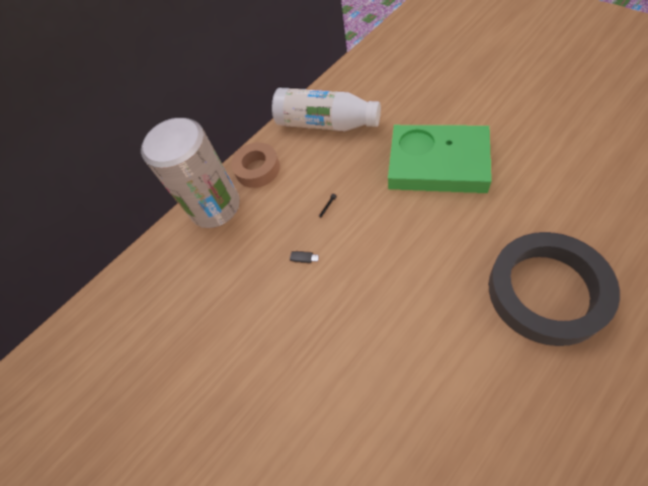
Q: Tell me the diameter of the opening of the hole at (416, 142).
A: 0.04 metres
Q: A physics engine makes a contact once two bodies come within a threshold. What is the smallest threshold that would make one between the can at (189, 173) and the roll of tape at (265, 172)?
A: 0.01 metres
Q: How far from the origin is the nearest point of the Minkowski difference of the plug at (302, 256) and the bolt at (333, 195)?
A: 0.05 metres
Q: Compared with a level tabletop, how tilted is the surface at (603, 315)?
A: 0 degrees
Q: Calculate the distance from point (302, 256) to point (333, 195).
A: 0.09 metres
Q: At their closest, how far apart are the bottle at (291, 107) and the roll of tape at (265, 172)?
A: 0.04 metres
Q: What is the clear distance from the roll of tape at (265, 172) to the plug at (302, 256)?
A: 0.11 metres
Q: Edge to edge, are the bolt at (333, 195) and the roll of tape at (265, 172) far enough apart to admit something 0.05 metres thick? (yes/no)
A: yes
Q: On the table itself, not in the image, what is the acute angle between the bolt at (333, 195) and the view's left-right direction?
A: 59 degrees
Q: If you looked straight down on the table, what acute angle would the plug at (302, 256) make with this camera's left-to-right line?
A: 10 degrees
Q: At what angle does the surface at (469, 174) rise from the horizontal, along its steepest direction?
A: 0 degrees
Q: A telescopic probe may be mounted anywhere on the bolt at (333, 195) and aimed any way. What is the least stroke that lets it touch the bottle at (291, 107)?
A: 0.09 metres
